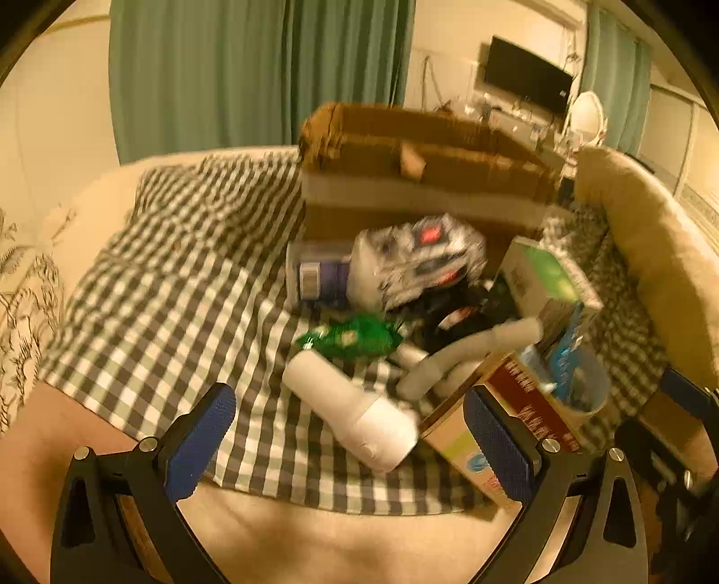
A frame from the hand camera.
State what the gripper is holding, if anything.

The gripper isn't holding anything; its jaws are open.

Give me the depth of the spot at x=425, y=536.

136 mm

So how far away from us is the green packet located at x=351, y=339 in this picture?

204 mm

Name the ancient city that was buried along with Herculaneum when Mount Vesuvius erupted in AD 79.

Pompeii was buried along with Herculaneum in that eruption.

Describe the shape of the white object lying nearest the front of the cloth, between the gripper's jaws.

It is a long cylinder that widens into a thicker head at one end.

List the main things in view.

Cardboard boxes, checked cloth, white cylindrical object, shiny green packet, plastic packaging, curtains, wall-mounted screen, gripper jaws

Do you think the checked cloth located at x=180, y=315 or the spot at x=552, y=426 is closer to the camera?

The spot at x=552, y=426

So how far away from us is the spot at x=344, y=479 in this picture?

164 mm

